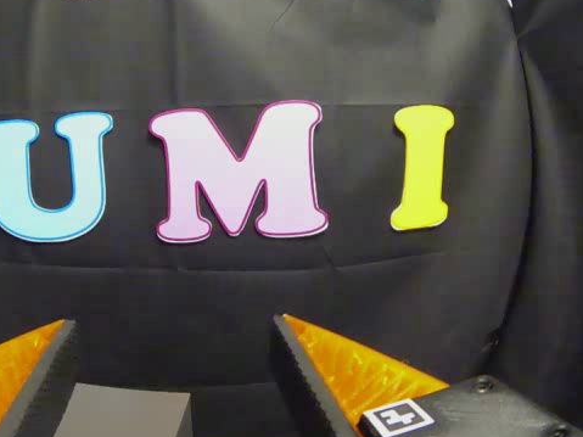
need distance the spot at pixel (217, 358) to the spot at pixel (392, 162)
Give it in cm. -> My estimate is 64.5 cm.
What's the spatial distance between the spot at pixel (246, 234) and the spot at pixel (259, 240) (cm)? -> approx 3.3 cm
From the camera, how far is the spot at pixel (488, 251) (cm)? -> That's 97.4 cm.
Tell me the distance between the camera and the spot at pixel (388, 300). Give it in cm. -> 93.4 cm, roughly.
Compute the depth of the spot at pixel (161, 339) in camera coordinates. Give it in cm. -> Estimated at 84.5 cm.
depth from camera for the spot at pixel (259, 240)
Give it in cm. -> Estimated at 85.8 cm.
Give me the range from the camera to the spot at pixel (217, 358). Give it in cm. -> Approximately 87.7 cm.
How far back from the lens is the spot at pixel (246, 234) (cm)? -> The camera is 85.1 cm from the spot at pixel (246, 234).
